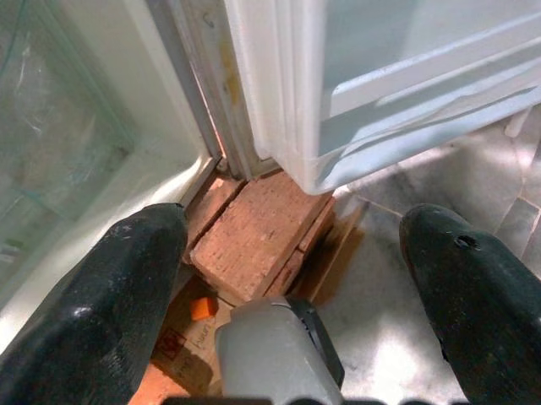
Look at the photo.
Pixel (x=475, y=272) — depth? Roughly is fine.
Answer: 7 cm
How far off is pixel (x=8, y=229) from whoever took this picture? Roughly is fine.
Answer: 31 cm
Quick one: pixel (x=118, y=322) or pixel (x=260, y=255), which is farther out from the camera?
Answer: pixel (x=260, y=255)
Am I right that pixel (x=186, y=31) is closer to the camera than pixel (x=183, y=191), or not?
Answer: yes
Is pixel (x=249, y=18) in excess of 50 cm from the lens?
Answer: no
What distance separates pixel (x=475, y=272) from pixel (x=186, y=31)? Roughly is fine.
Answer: 23 cm
